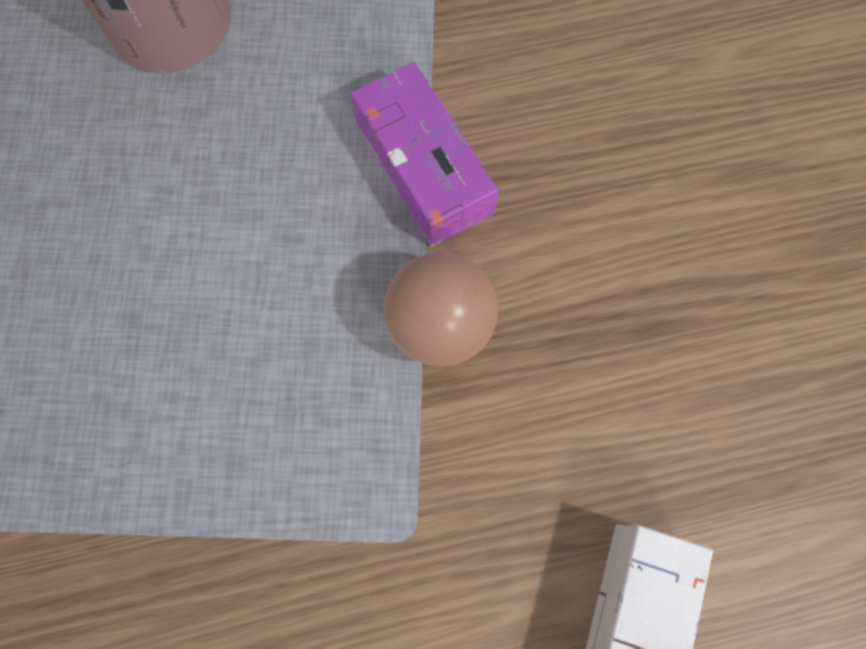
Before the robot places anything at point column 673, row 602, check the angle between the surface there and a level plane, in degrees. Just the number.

0

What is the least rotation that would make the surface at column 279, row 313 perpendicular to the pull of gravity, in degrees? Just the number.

0

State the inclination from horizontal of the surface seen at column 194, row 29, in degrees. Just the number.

90

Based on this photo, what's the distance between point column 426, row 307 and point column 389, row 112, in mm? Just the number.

122

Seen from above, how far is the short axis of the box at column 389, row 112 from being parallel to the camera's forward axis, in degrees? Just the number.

61

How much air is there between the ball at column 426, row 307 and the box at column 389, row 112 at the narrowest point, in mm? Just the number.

17

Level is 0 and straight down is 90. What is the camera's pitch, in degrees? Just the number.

74

